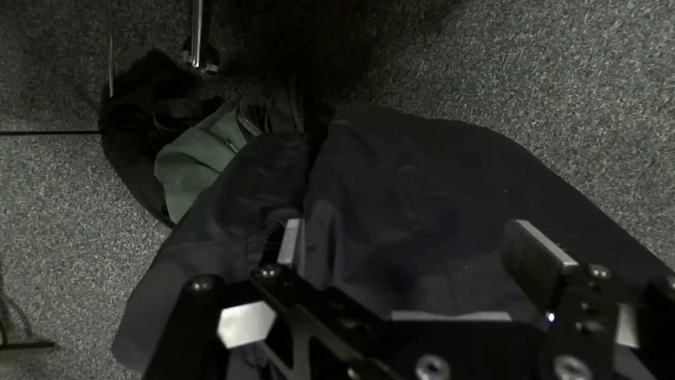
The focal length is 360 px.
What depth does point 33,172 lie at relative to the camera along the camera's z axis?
1.091 m

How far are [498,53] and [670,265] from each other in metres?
0.715

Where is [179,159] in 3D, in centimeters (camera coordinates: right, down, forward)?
(-35.9, -7.0, 82.1)

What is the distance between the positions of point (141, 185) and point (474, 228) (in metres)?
0.860

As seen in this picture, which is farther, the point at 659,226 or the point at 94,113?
the point at 94,113

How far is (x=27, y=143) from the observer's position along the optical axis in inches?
42.15

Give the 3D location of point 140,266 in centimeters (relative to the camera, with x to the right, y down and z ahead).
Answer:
(-61.6, 24.0, 113.1)

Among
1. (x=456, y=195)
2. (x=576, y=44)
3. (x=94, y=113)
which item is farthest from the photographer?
(x=94, y=113)

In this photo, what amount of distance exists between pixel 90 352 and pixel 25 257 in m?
0.378

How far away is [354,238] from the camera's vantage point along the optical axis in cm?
24.4

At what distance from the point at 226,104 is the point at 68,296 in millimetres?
864

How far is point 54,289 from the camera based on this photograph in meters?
1.185

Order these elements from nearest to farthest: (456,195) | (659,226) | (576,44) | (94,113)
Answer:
(456,195) < (576,44) < (659,226) < (94,113)

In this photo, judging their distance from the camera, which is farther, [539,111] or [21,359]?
[21,359]

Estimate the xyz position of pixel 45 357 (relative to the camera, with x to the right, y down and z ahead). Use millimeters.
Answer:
(-1019, 583, 1259)

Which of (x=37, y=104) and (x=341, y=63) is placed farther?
(x=37, y=104)

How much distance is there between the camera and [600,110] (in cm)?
89.1

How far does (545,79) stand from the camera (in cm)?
88.7

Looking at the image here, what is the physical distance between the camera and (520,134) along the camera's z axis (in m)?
0.923

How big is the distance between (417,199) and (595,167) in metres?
0.861

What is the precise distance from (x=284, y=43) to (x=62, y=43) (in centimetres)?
62.3

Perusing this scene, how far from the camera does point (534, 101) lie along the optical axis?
2.958ft

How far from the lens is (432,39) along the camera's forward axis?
2.922 feet
